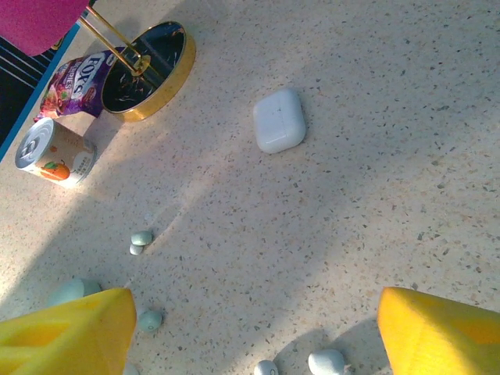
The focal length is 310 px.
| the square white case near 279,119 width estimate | 4.4 cm |
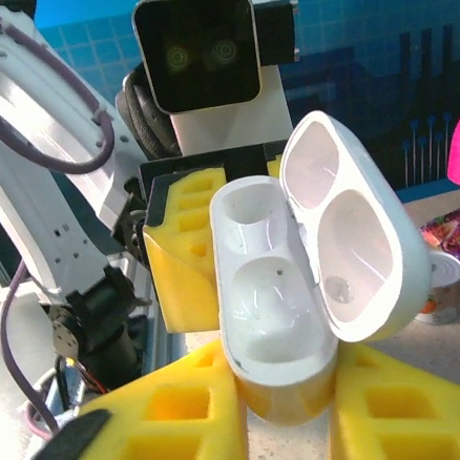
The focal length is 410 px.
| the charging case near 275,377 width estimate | 4.3 cm |
